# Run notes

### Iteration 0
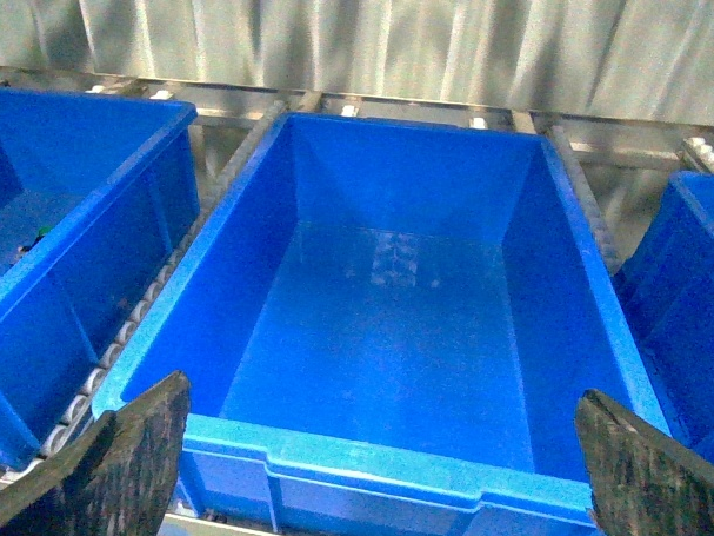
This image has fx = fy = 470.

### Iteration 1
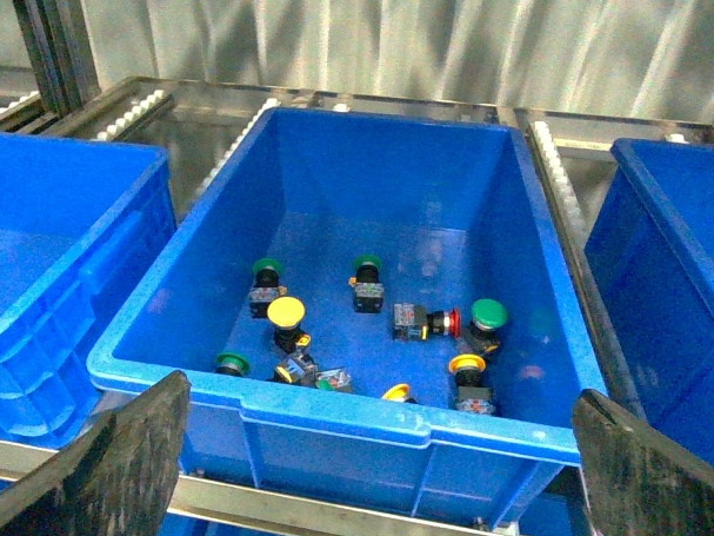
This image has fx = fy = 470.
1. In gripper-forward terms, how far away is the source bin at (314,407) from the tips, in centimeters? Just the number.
14.5
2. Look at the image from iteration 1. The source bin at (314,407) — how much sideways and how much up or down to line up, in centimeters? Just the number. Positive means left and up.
[2.3, -14.6]
